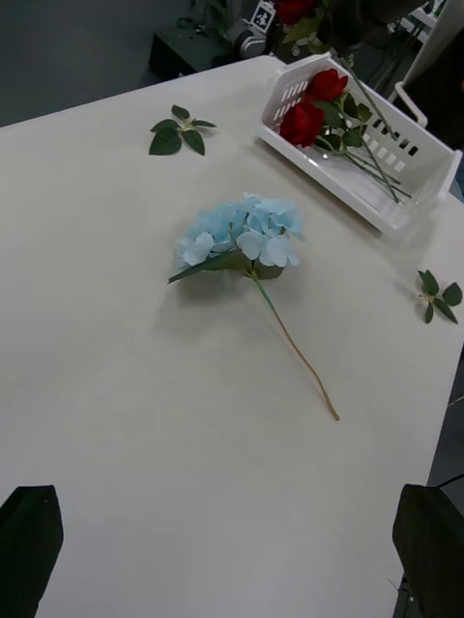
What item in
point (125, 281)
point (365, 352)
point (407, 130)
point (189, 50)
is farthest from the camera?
point (189, 50)

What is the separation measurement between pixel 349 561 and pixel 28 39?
255.9cm

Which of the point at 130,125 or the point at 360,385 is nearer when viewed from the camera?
the point at 360,385

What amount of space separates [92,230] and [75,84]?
6.045ft

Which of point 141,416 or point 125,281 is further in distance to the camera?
point 125,281

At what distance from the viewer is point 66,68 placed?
6.313 ft

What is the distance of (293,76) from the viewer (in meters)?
0.70

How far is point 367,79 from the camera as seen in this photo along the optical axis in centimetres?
318.4

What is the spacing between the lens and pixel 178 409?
0.40 metres

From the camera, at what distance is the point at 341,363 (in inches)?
20.22

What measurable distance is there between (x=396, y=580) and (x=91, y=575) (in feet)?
1.00

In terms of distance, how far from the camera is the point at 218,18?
6.391 feet

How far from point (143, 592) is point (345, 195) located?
64.7 centimetres

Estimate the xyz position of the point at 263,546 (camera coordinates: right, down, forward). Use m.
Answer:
(0.032, 0.226, 0.358)

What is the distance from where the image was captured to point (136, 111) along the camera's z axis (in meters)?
0.65

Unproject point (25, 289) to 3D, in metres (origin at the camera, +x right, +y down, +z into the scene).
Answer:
(-0.220, -0.022, 0.407)

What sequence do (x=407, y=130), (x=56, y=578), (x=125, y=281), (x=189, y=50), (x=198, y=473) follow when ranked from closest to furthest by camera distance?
(x=56, y=578), (x=198, y=473), (x=125, y=281), (x=407, y=130), (x=189, y=50)

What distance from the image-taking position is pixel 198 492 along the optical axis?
36.2 cm

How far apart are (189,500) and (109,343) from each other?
17.9 cm

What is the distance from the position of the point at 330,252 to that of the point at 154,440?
1.377 ft

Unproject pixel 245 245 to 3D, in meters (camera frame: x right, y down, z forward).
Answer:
(0.018, -0.077, 0.457)

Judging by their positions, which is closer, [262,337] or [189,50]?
[262,337]

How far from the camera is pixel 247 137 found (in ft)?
2.40
